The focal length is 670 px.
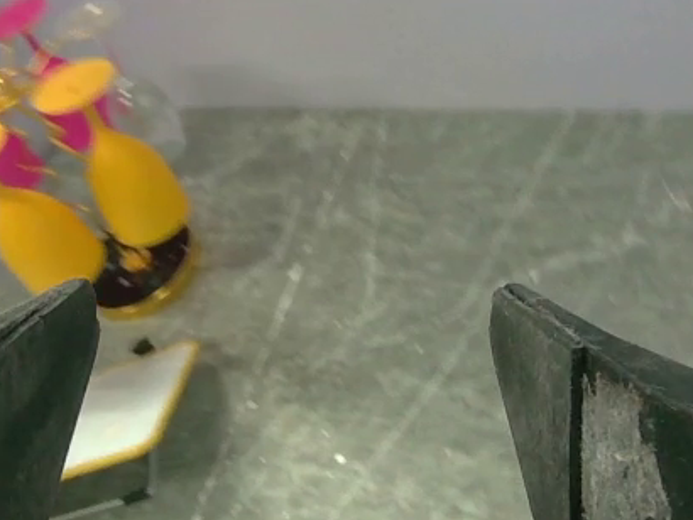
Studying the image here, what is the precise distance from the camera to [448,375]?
0.64m

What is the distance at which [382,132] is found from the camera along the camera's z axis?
34.53 inches

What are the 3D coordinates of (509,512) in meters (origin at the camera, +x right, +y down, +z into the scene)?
(0.132, 0.204, 0.557)

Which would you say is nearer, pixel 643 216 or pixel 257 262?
pixel 643 216

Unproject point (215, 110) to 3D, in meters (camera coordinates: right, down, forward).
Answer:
(-0.202, -0.230, 1.002)

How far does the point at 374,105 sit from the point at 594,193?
326 millimetres

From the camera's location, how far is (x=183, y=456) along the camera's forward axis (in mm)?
658

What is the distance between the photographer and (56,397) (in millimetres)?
123

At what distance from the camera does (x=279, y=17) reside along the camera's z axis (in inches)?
32.78

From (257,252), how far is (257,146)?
19.6 centimetres

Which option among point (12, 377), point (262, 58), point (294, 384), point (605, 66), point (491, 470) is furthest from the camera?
point (262, 58)

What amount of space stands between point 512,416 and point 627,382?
0.05m

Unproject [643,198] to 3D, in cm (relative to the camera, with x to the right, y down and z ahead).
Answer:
(31.5, -6.6, 71.3)

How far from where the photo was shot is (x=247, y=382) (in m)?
0.69

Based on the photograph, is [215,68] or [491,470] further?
[215,68]

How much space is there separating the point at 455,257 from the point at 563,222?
0.12 meters

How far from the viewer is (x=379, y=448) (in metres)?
0.62

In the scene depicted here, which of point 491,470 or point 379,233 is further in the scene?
point 379,233

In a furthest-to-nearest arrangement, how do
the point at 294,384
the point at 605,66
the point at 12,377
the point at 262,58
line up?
the point at 262,58 > the point at 605,66 > the point at 294,384 > the point at 12,377

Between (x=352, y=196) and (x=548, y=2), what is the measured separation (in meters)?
0.31

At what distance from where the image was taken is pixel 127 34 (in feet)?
3.07

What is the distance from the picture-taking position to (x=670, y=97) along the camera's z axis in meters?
0.76
